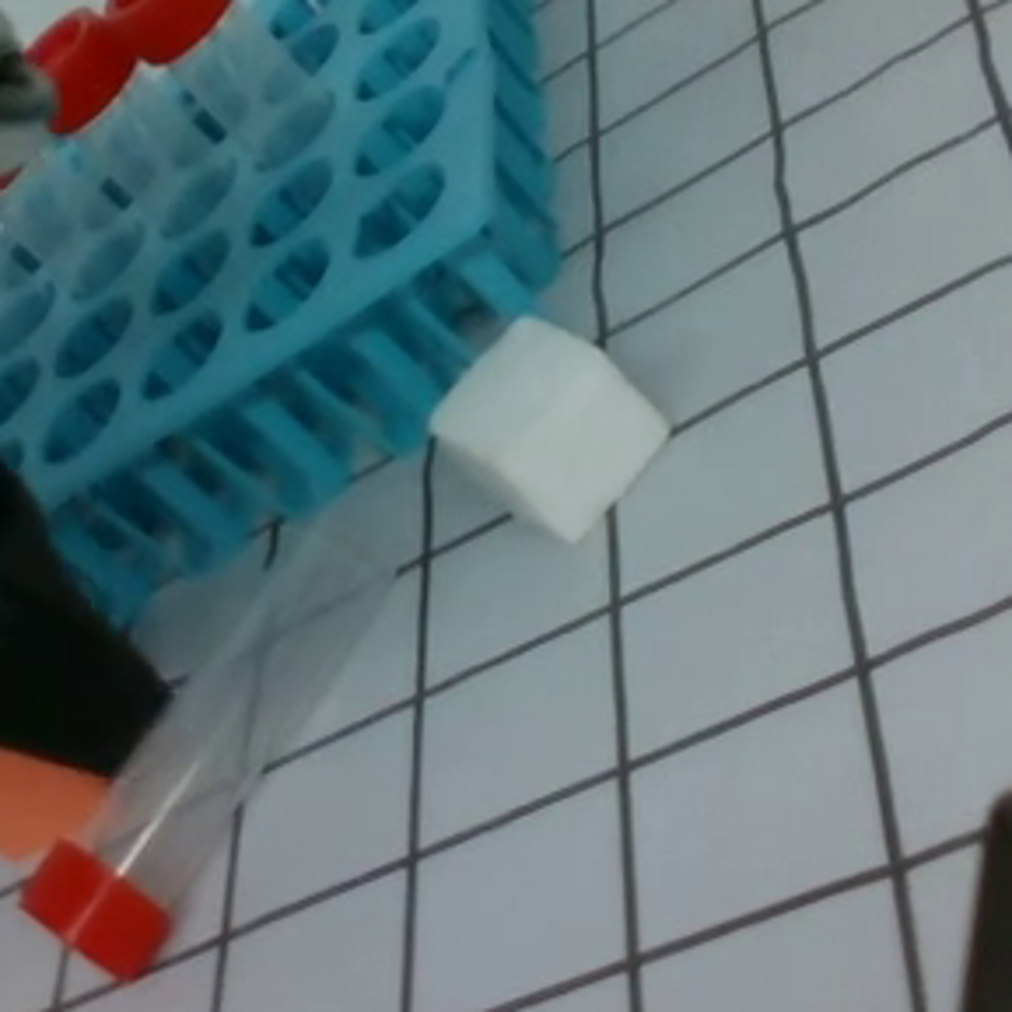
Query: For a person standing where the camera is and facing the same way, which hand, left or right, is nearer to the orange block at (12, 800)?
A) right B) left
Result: B
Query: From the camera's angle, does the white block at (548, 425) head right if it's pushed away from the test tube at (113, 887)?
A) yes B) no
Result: A
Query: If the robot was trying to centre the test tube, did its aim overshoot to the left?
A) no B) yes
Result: A
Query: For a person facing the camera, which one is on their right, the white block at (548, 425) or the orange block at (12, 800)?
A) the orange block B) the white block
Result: A
